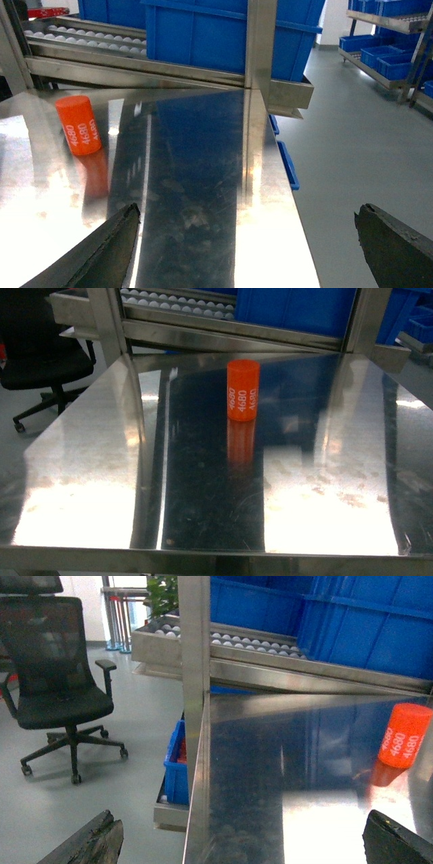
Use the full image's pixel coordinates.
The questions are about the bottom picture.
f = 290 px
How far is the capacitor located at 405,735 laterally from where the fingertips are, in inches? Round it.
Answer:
Something like 10 in right.
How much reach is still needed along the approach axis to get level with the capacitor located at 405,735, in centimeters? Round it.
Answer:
The capacitor located at 405,735 is 29 cm ahead.
